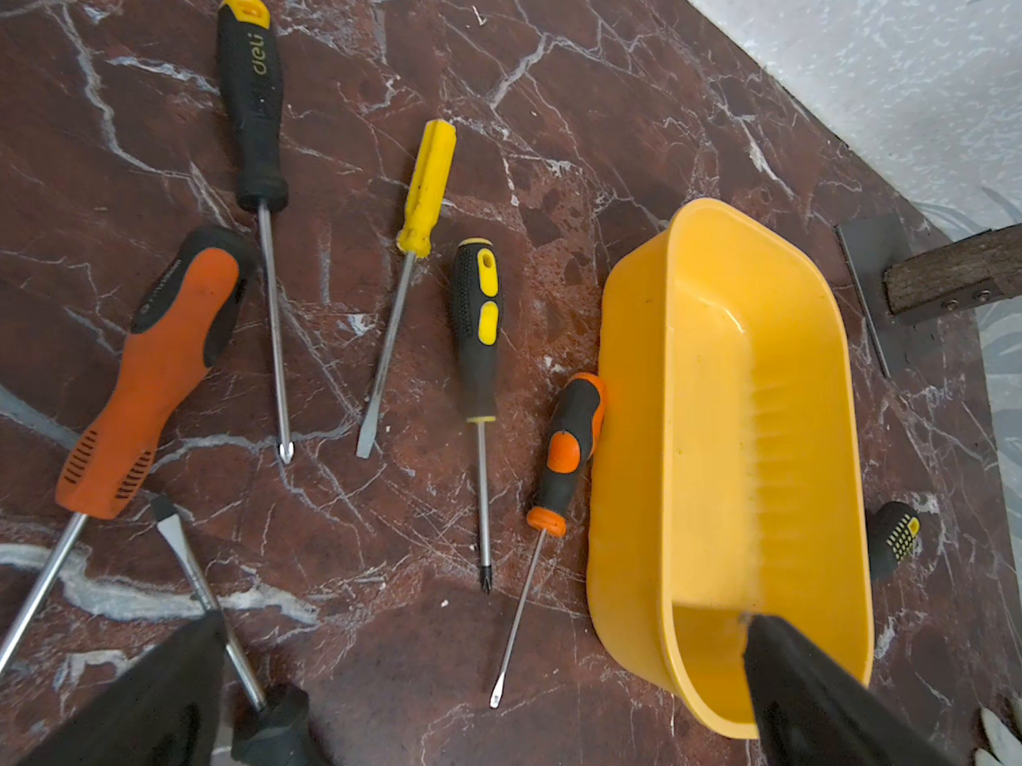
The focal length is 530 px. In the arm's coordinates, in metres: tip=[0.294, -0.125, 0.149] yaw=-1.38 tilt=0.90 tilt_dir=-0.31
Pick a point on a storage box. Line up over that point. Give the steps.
Storage box: pixel (635, 333)
Going straight down, the gripper lands at: (296, 573)
Offset right in the picture ≈ 0.152 m
Offset up in the picture ≈ 0.105 m
Picture right, in the arm's axes = (cos(yaw), sin(yaw)) = (cos(-1.38), sin(-1.38)) = (0.190, -0.982)
Picture up, in the arm's axes = (-sin(yaw), cos(yaw)) = (0.982, 0.190)
Move = offset right × picture right + offset up × picture up = 0.152 × (0.190, -0.982) + 0.105 × (0.982, 0.190) = (0.132, -0.129) m
New position = tip + move = (0.294, -0.125) + (0.132, -0.129) = (0.426, -0.254) m
Length of the move = √(0.132² + (-0.129)²) = 0.185 m
Already lined up (within 0.02 m)? 0.185 ≥ 0.02, so no
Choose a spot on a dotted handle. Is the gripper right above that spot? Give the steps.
Dotted handle: pixel (896, 538)
Going straight down, the gripper lands at: (296, 573)
Offset right in the picture ≈ 0.430 m
Offset up in the picture ≈ 0.003 m
Picture right, in the arm's axes = (cos(yaw), sin(yaw)) = (cos(-1.38), sin(-1.38)) = (0.190, -0.982)
Picture up, in the arm's axes = (-sin(yaw), cos(yaw)) = (0.982, 0.190)
Move = offset right × picture right + offset up × picture up = 0.430 × (0.190, -0.982) + 0.003 × (0.982, 0.190) = (0.085, -0.422) m
New position = tip + move = (0.294, -0.125) + (0.085, -0.422) = (0.379, -0.547) m
Length of the move = √(0.085² + (-0.422)²) = 0.430 m
Lined up (within 0.02 m)? 0.430 ≥ 0.02, so no
